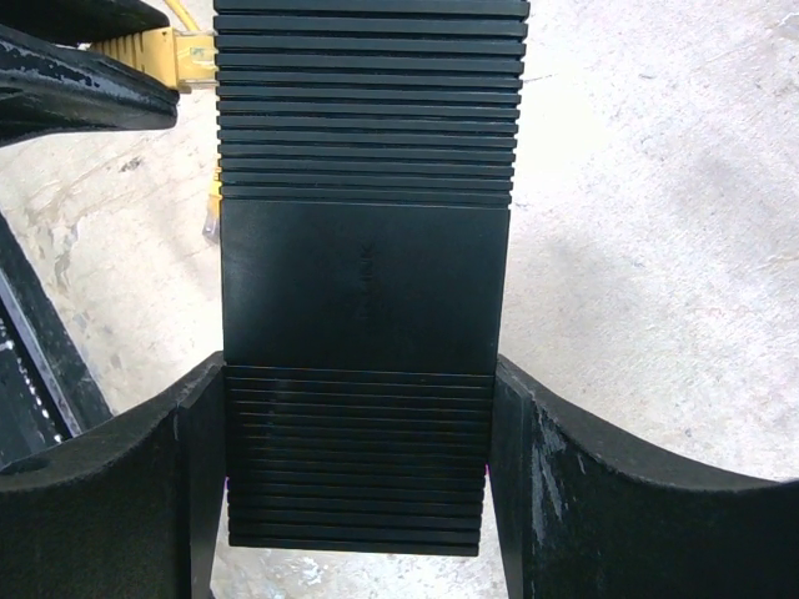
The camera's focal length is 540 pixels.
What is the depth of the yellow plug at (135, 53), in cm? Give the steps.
True span ≈ 2.9 cm
Edges: (90, 46), (214, 66)
Span in the image = √((214 - 90)² + (66 - 46)²) = 126 px
Distance = focal length × true span / span in the image = 540 × 2.9 / 126 = 12.4 cm
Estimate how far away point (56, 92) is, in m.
0.104
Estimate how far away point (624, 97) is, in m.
0.240
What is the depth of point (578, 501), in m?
0.093
